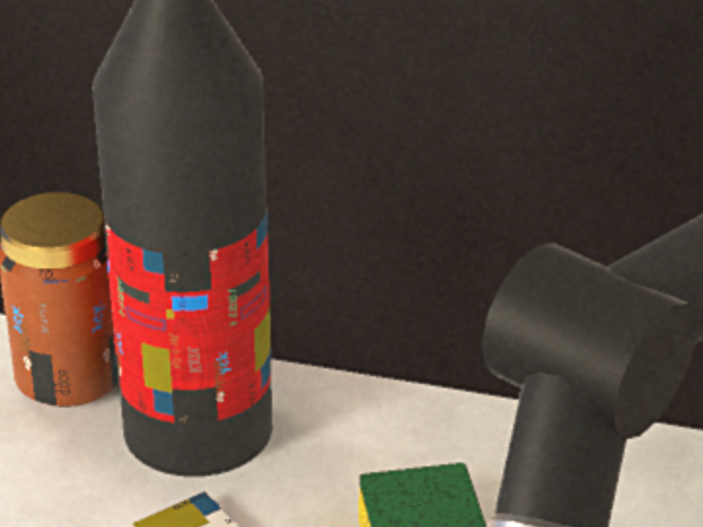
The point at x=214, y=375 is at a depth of 41.8 inches.
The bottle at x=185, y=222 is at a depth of 39.4 inches.
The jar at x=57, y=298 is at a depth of 43.3 inches.
